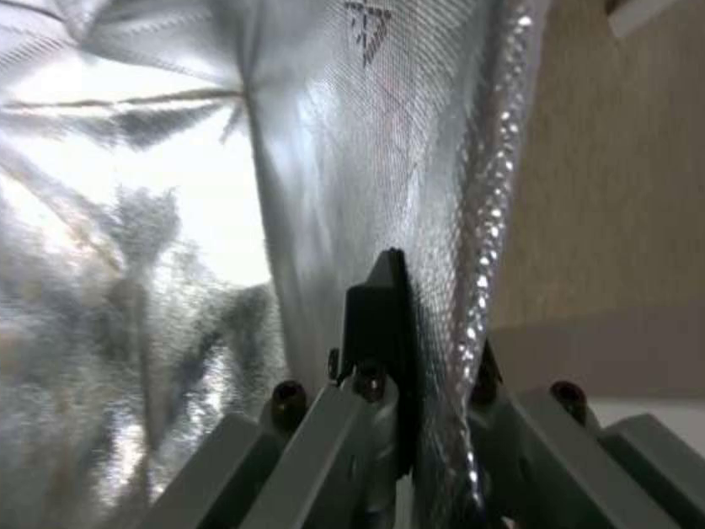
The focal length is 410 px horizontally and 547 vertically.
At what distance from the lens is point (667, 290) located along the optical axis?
539 millimetres

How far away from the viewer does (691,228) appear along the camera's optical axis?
584 mm

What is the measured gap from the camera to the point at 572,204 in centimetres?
47.6

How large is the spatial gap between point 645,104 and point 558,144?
0.697ft

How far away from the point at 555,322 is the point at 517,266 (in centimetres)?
6.8

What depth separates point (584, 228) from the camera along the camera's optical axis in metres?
0.480

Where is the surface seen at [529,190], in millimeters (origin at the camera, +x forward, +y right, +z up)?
(449, 199, 62)

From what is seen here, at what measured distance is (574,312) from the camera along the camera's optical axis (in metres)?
0.456

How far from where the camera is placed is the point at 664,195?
56.4cm

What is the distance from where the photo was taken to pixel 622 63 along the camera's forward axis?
559mm

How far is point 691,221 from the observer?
1.922 feet

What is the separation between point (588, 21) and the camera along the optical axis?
536mm

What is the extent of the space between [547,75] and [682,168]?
0.290m

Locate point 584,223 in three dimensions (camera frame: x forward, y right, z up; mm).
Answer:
(481, 281, 37)

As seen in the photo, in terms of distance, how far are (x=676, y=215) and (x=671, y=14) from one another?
262 millimetres

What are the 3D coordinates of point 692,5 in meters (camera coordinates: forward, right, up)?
(0.664, 0.581, 0.332)
